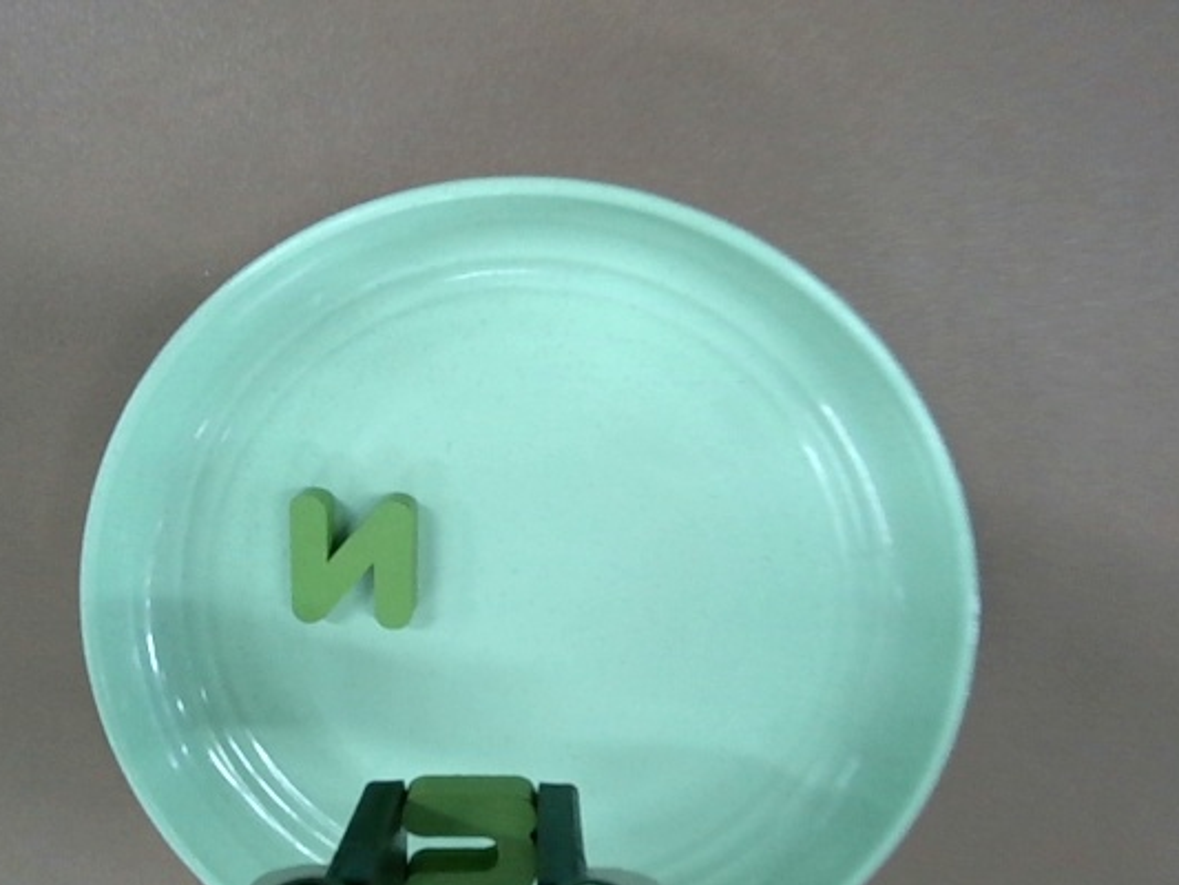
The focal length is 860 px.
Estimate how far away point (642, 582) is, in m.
0.208
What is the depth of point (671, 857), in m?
0.226
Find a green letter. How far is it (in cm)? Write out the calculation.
Pixel: (326, 574)
Edge pixels: (293, 555), (416, 561)
Size in pixels = sqrt((416 - 293)^2 + (561 - 555)^2) = 123 px
True size ≈ 2.9 cm
Distance = focal length * true size / size in pixels = 860 * 2.9 / 123 = 20.3 cm
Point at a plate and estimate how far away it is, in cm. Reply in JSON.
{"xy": [680, 554], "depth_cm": 20.5}
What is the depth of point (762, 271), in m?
0.167
